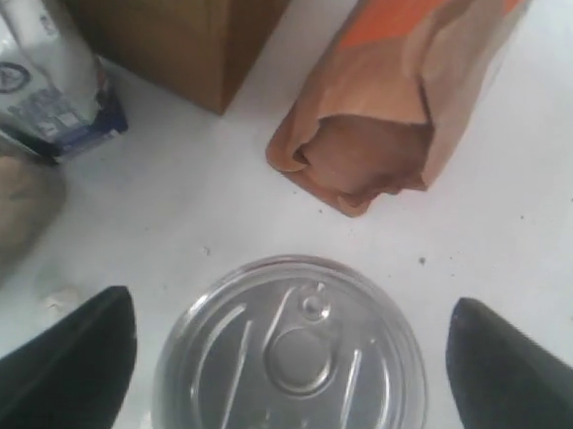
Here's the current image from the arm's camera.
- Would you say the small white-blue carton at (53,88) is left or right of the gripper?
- Left
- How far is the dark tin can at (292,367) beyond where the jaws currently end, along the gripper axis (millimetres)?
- Around 12 mm
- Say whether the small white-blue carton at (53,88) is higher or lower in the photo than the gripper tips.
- Higher
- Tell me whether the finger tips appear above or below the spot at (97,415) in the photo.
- Above
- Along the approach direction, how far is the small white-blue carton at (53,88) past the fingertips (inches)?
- Around 3.5 in
